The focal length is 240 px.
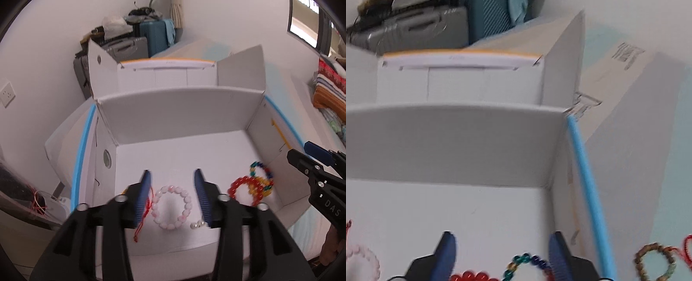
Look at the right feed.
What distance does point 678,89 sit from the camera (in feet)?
2.272

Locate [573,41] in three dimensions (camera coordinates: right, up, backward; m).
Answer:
(0.063, 0.118, -0.261)

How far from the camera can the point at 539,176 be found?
29.7 cm

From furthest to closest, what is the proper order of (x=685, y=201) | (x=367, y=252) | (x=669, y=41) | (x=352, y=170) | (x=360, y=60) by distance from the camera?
(x=669, y=41) > (x=360, y=60) > (x=685, y=201) > (x=352, y=170) > (x=367, y=252)

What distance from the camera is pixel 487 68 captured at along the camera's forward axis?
455mm

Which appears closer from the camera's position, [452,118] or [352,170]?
[452,118]

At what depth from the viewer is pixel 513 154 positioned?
0.276 meters

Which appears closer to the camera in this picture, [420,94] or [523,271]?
[523,271]

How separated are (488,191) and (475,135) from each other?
0.277 ft

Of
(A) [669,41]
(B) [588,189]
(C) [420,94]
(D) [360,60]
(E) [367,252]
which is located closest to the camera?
(B) [588,189]

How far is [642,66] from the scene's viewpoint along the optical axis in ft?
2.592

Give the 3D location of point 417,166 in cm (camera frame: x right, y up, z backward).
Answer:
(-12.9, -3.0, -28.6)

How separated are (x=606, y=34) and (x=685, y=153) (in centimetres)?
75.4

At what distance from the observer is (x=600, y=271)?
12.4 cm

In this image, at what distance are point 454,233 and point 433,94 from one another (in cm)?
29.7

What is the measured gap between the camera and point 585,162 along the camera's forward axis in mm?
191

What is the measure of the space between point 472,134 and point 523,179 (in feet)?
0.294

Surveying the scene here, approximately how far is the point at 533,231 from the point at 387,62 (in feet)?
1.431

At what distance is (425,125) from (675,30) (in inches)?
45.71

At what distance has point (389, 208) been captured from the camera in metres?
0.268

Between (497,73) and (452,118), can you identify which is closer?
(452,118)

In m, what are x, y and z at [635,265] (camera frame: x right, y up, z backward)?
(0.139, -0.138, -0.227)

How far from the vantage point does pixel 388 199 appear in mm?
279
